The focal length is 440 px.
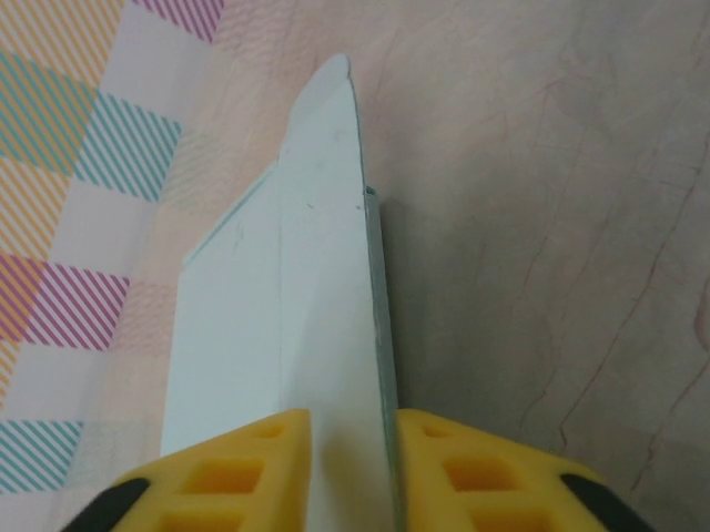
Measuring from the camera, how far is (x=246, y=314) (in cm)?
14.6

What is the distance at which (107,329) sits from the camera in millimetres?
476

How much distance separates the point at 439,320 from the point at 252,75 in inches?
10.27

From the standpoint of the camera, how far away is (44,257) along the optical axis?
0.426 m

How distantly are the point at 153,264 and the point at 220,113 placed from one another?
0.512 feet

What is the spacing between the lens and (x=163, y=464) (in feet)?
0.220

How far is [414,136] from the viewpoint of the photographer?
165 mm

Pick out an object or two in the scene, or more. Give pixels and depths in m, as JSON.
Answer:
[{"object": "box", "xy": [277, 299], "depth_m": 0.131}]

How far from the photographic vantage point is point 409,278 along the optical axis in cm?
15.0

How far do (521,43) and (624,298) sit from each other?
8.6 cm

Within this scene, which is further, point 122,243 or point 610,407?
point 122,243

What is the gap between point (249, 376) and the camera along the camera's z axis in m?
0.135

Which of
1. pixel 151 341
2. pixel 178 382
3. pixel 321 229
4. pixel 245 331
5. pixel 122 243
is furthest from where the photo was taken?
pixel 122 243

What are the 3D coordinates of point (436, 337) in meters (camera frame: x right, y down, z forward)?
(0.027, 0.022, 0.135)

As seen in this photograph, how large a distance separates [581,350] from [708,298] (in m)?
0.027

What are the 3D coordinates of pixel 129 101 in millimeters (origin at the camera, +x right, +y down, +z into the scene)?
(-216, -164, 426)

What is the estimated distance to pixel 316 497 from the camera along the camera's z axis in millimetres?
95

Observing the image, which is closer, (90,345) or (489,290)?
(489,290)
